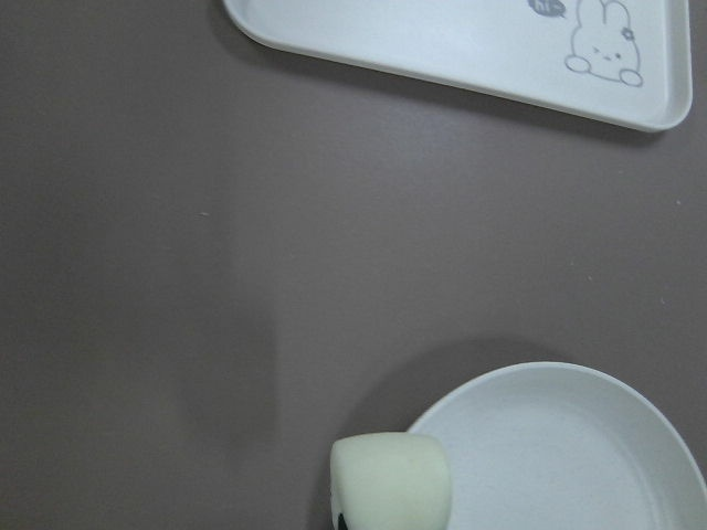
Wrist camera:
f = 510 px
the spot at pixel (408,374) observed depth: 10.9 inches
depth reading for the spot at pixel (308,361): 10.5 inches
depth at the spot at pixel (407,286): 11.3 inches
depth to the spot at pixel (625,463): 11.6 inches
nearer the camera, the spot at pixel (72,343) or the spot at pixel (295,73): The spot at pixel (72,343)
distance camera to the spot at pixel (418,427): 10.0 inches
